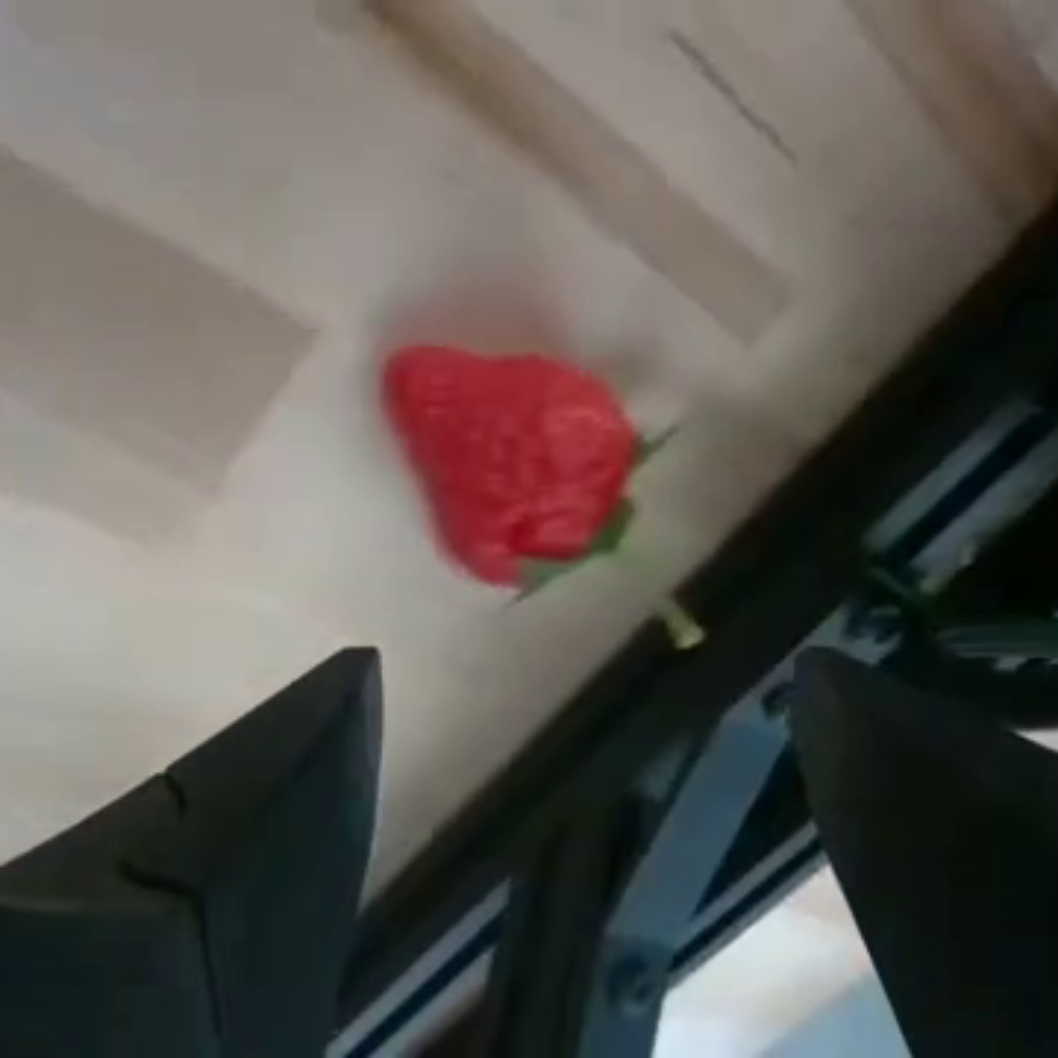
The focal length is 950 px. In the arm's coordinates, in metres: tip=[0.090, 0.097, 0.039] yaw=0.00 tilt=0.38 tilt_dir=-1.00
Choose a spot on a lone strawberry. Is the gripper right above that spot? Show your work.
Lone strawberry: pixel (512, 462)
Where the gripper would land: (565, 566)
Error right in the picture ≈ -0.005 m
Error up in the picture ≈ 0.012 m
Picture right, in the arm's axes = (cos(yaw), sin(yaw)) = (cos(0.00), sin(0.00)) = (1.000, 0.000)
Picture up, in the arm's axes = (-sin(yaw), cos(yaw)) = (0.000, 1.000)
Move = error right × picture right + error up × picture up = -0.005 × (1.000, 0.000) + 0.012 × (0.000, 1.000) = (-0.005, 0.012) m
New position = tip + move = (0.090, 0.097) + (-0.005, 0.012) = (0.085, 0.109) m
Length of the move = √((-0.005)² + 0.012²) = 0.013 m
Lined up (within 0.02 m)? 0.013 < 0.02, so yes
